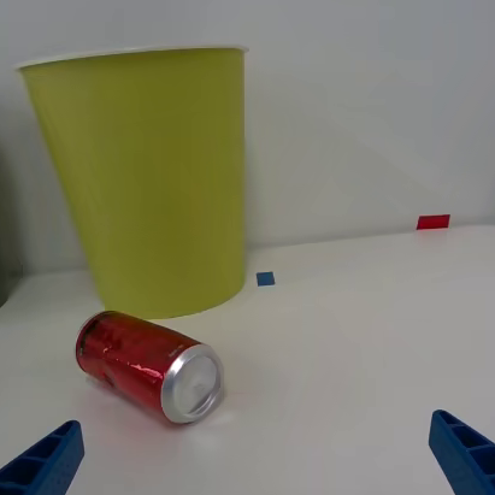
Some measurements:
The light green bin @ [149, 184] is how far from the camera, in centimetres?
39.1 cm
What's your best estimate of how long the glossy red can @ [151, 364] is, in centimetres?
11.2 cm
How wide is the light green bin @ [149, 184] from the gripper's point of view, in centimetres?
16.6 cm
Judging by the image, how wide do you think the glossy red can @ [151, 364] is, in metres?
0.054 m
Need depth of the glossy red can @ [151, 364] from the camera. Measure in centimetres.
29.4 cm
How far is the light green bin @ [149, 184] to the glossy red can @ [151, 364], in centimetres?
16.7 cm
